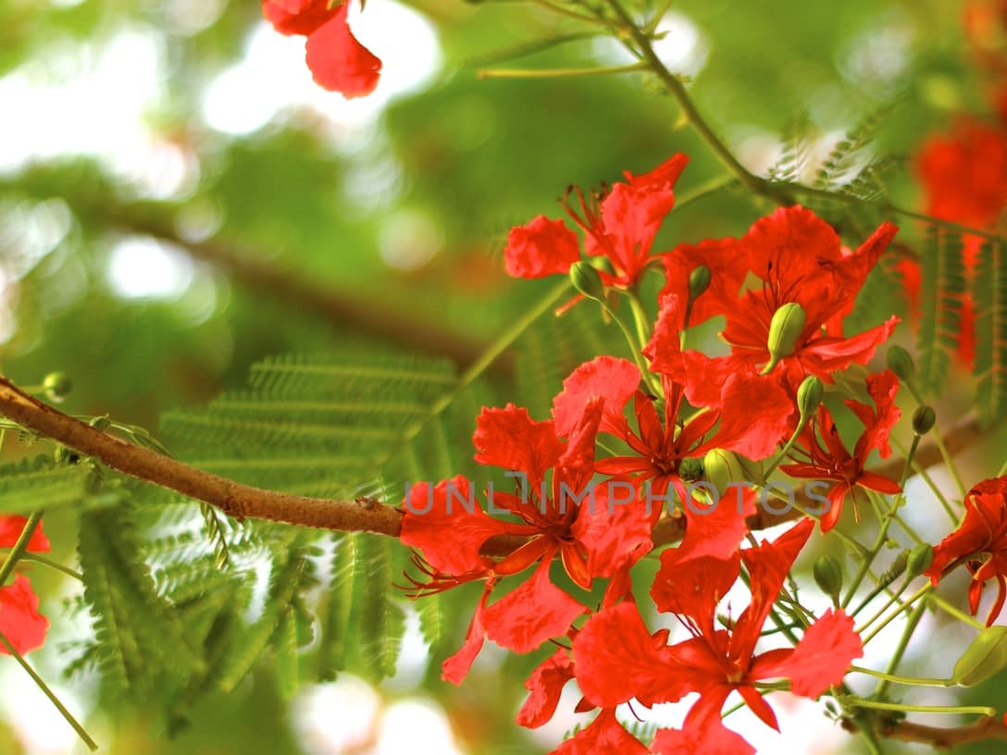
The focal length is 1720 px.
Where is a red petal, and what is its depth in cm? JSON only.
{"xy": [628, 662], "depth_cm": 55.4}
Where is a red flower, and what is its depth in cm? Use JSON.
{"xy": [703, 658], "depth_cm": 56.5}
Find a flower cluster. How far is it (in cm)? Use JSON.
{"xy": [720, 488], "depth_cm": 57.3}
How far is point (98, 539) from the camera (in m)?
0.605
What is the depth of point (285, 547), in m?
0.741
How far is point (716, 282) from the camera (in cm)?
64.1
